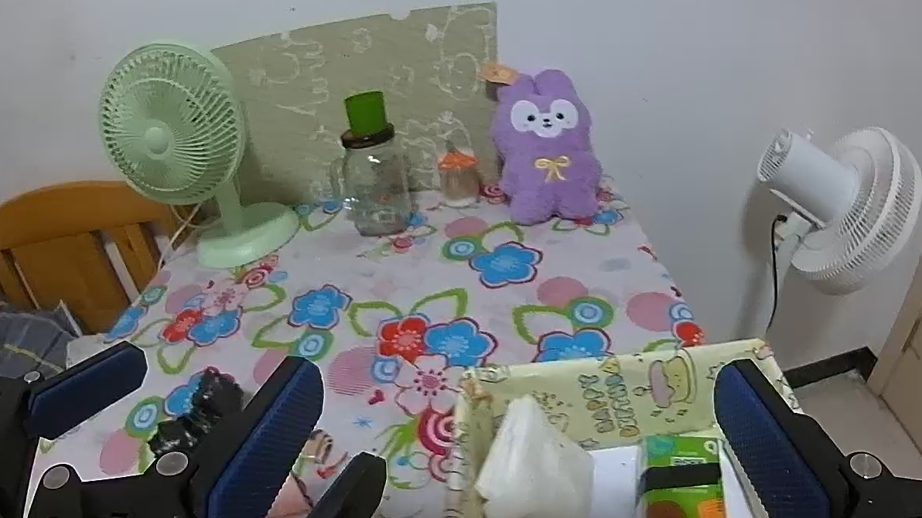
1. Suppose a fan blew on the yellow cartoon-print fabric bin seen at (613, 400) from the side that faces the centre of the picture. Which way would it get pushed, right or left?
right
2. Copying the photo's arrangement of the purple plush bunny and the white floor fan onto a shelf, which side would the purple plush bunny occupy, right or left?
left
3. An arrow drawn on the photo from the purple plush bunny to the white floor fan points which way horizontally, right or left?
right
